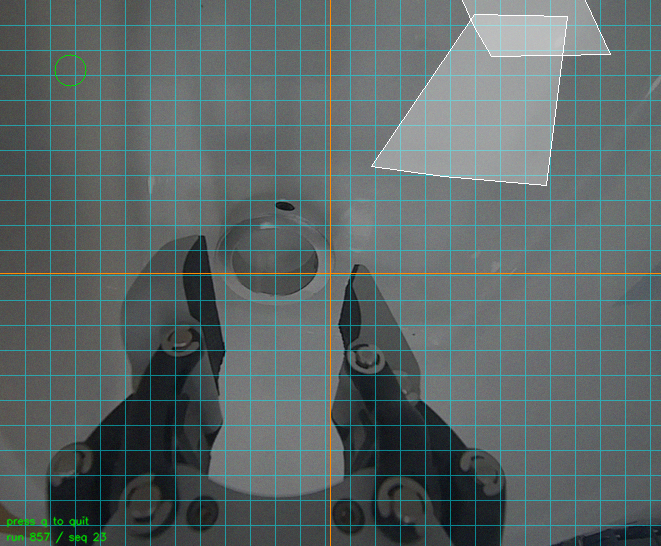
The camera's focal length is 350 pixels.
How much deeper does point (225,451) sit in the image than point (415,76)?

Taking point (415,76) as the reference, point (225,451) is farther away by 6.8 inches.

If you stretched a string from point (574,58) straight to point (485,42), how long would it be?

The real-world distance between point (574,58) and point (485,42) is approximately 1.3 inches.

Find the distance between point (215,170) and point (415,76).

The vector from point (215,170) to point (415,76) has a length of 3.0 inches.

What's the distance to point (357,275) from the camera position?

The depth of point (357,275) is 5.1 inches.

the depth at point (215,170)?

Point (215,170) has a depth from the camera of 5.0 inches.

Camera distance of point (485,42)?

The depth of point (485,42) is 4.5 inches.

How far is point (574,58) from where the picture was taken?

The camera's distance to point (574,58) comes out to 4.8 inches.

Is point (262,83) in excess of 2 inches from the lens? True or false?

true

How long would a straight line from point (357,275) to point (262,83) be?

The straight-line distance between point (357,275) and point (262,83) is 2.9 inches.

